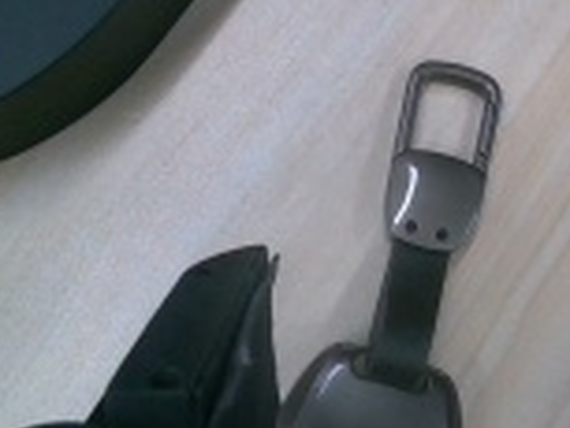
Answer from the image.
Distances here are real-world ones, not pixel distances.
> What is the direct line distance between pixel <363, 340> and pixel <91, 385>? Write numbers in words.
Two inches.
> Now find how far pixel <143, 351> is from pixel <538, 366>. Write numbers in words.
Five inches.
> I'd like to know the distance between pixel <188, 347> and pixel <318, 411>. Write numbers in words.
Three inches.
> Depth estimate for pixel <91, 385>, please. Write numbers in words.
Seven inches.
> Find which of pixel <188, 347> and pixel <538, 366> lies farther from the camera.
Pixel <538, 366>.
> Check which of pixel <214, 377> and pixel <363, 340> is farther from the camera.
Pixel <363, 340>.
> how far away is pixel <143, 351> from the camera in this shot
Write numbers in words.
Three inches.
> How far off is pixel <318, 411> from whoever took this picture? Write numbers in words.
Six inches.
